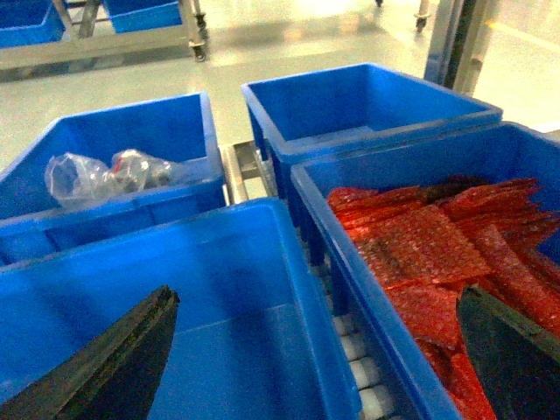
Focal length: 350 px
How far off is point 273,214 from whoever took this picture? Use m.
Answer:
0.37
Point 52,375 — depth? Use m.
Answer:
0.07
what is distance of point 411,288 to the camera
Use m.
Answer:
0.38
